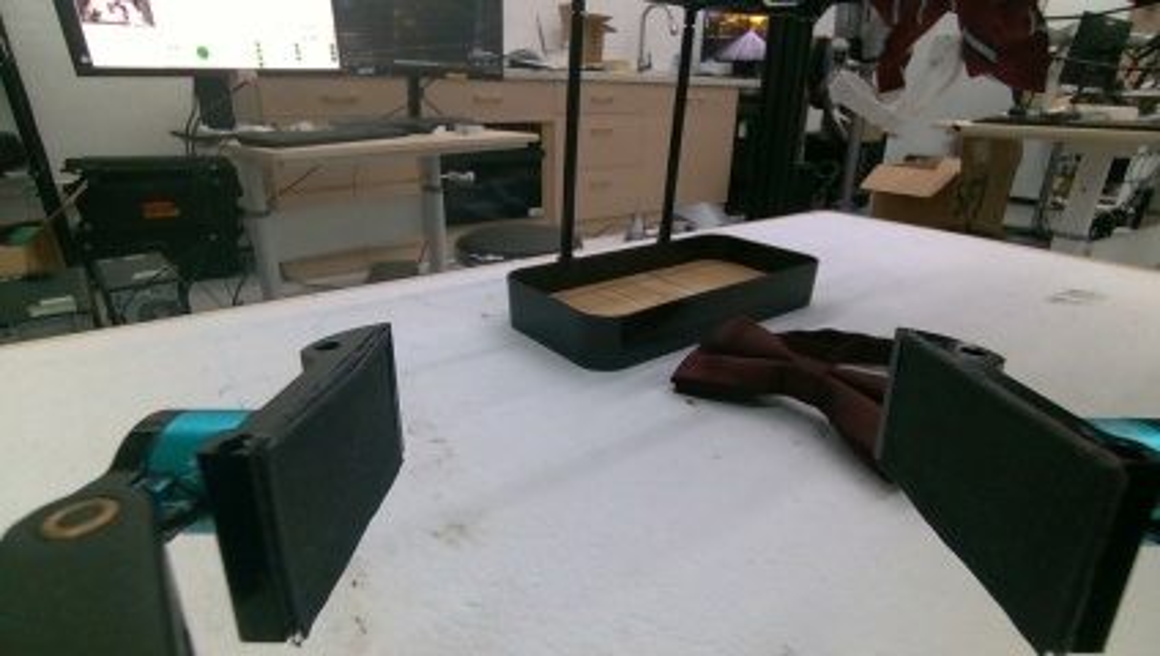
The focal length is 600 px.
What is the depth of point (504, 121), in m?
2.743
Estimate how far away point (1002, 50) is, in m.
0.311
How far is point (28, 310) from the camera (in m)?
1.151
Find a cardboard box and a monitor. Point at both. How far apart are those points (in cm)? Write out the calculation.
Cardboard box: at (947, 192), depth ≈ 205.5 cm
Monitor: at (403, 36), depth ≈ 175.0 cm
Difference in the image plane ≈ 184.6 cm
Depth difference = 205.5 − 175.0 = 30.5 cm
Total distance = √(difference in the image plane² + depth difference²) = √(184.6² + 30.5²) = 187.1 cm
